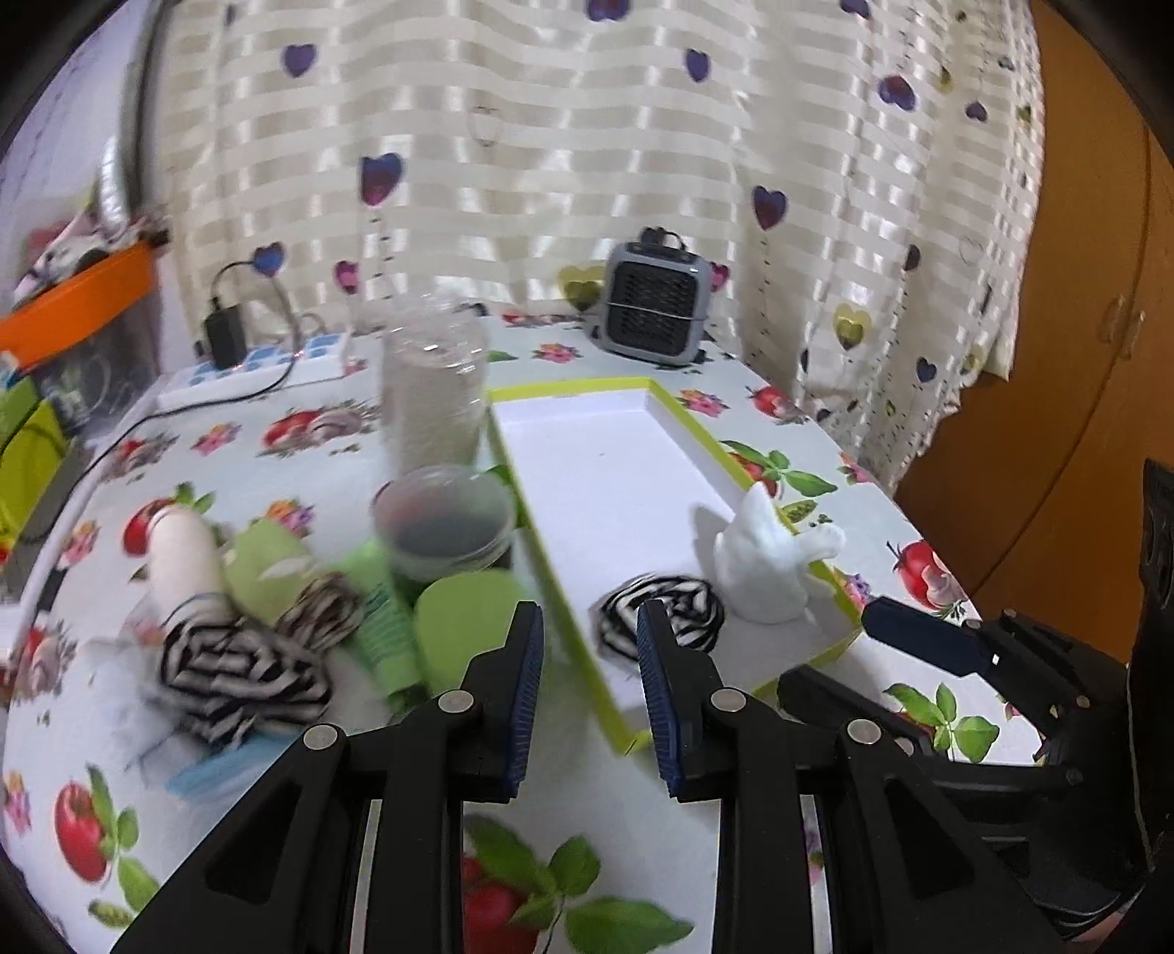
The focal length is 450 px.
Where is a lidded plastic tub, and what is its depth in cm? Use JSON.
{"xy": [445, 522], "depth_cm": 20.7}
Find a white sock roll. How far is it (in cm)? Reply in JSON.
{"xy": [767, 566], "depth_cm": 22.4}
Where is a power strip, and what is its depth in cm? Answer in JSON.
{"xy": [243, 375], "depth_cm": 37.6}
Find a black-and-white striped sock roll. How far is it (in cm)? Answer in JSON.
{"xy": [695, 605], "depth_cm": 22.3}
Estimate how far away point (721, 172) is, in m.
0.488
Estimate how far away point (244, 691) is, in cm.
12.9
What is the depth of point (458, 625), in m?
0.163
